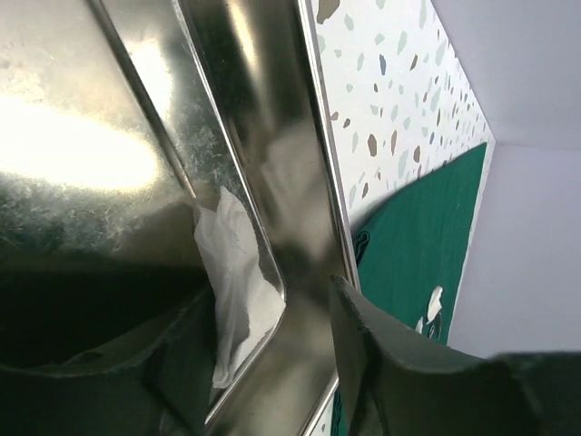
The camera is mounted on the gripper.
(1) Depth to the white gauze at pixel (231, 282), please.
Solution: roughly 5.1 inches
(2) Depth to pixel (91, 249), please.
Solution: roughly 4.1 inches
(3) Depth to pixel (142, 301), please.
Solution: roughly 4.7 inches
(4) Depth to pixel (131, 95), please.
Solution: roughly 4.1 inches
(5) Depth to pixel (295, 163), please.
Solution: roughly 5.4 inches
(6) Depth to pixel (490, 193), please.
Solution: roughly 34.5 inches
